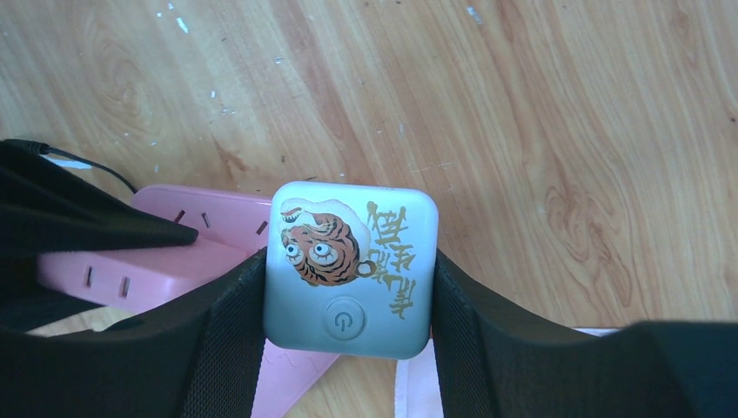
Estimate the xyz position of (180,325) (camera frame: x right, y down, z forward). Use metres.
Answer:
(-0.037, 0.024, 0.074)

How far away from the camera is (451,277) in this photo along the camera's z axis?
0.358 feet

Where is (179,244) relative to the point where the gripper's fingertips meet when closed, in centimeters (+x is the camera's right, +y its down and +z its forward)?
(-7.3, -0.4, 0.8)

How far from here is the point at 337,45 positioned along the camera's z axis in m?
0.194

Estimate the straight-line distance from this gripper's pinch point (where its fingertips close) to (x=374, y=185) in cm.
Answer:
6.6

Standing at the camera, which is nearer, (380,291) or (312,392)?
(380,291)

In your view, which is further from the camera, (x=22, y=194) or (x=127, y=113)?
(x=127, y=113)

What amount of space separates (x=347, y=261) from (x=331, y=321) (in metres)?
0.020

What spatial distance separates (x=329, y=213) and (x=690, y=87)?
0.647ft

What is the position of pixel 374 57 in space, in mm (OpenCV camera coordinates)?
(5, -78, 194)

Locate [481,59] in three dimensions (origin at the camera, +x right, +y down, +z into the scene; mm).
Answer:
(59, -75, 191)

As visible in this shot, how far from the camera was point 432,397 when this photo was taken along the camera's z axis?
0.738 ft

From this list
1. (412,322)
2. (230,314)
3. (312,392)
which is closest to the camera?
(230,314)

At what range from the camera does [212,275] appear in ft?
0.453

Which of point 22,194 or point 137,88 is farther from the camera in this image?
point 137,88

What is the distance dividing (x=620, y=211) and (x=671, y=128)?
48 millimetres

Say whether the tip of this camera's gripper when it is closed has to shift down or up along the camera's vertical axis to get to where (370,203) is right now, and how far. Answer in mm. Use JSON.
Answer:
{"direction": "up", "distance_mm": 21}

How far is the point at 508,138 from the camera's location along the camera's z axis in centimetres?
19.7

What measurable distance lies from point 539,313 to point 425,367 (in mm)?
73

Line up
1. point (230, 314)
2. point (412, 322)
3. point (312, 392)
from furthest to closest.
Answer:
point (312, 392) → point (412, 322) → point (230, 314)

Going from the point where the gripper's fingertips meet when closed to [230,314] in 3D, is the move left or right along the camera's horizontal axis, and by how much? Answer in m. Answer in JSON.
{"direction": "left", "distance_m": 0.029}

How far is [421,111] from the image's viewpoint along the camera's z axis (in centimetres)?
19.7

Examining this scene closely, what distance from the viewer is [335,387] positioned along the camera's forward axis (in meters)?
0.231

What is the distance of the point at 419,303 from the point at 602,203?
14.1 centimetres

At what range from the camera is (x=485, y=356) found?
75mm

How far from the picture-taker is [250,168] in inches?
8.23

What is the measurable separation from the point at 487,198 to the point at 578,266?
0.065 m
